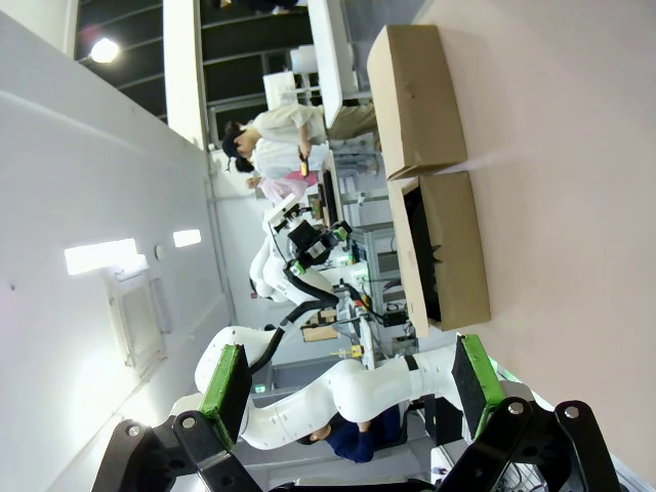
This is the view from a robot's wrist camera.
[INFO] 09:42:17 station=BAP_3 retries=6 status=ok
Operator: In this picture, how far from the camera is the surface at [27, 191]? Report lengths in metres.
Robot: around 1.51 m
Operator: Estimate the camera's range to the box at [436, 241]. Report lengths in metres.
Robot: around 0.56 m
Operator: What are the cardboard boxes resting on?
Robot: The cardboard boxes are resting on the floor.
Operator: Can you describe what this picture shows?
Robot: It is a sideways view of an indoor workspace with white robot arms, cardboard boxes on the floor, several people, and a black gripper with green-edged fingers at the edge.
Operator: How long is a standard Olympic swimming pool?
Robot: A standard Olympic swimming pool is 50 metres long.
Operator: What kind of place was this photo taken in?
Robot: It was taken in an indoor robotics lab or workshop with white ceilings and lights.
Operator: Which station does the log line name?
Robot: BAP_3
